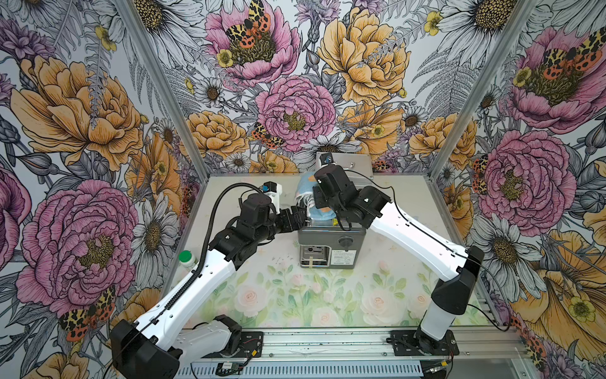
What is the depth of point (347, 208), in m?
0.525
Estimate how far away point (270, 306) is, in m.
0.832
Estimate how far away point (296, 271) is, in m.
0.915
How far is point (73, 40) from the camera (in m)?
0.572
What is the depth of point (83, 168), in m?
0.599
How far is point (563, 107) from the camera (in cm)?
63.2
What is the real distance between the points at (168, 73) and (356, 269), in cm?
101.4
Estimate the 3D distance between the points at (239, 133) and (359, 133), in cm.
54.2
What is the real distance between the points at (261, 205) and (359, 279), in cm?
54.6
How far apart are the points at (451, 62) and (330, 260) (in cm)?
83.1
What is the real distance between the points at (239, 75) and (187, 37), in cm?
19.3
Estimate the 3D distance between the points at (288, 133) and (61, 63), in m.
0.716
